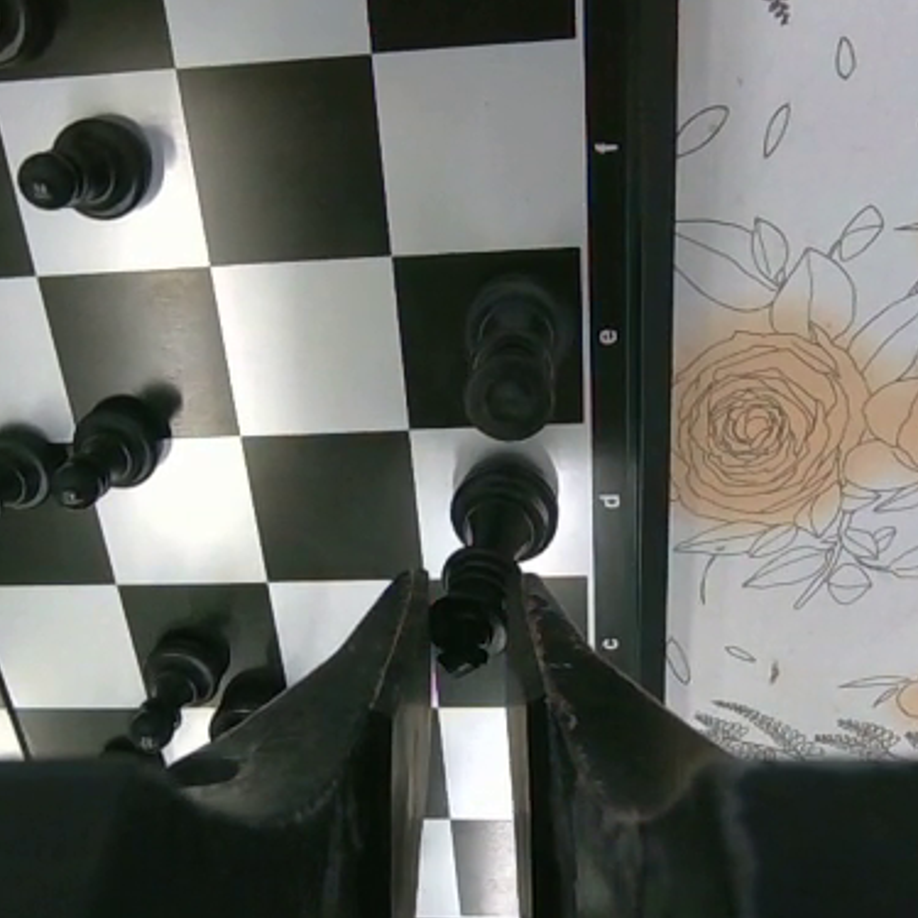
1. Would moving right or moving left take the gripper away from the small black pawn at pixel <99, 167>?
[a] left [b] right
b
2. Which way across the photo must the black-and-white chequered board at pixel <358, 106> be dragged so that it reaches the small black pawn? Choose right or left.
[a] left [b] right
a
